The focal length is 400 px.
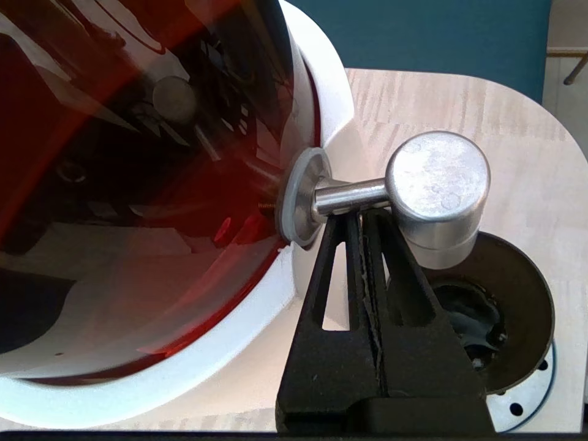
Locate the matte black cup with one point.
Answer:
(515, 276)

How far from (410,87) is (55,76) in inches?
16.09

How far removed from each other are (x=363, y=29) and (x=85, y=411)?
0.951 meters

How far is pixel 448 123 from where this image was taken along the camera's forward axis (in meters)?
0.397

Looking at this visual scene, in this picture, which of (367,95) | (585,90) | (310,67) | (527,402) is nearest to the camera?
(310,67)

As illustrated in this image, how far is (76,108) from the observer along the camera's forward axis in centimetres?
8.3

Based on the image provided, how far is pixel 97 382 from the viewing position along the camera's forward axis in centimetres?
13.3

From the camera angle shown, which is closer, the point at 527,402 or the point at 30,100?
the point at 30,100

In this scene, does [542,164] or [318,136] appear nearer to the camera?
[318,136]

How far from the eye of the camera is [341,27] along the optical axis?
930mm

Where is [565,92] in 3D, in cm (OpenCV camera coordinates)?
(75.8, -35.7, 106.1)

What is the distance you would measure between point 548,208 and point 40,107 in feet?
1.248

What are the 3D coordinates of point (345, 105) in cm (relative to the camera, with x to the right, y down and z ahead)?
(2.1, -4.5, 15.5)

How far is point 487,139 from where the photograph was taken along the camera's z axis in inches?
14.76

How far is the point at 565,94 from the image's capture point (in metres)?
1.061

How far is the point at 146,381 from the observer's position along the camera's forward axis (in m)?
0.128

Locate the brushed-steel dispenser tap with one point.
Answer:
(438, 180)

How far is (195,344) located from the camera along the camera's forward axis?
13.0cm

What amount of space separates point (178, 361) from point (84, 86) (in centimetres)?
8.6
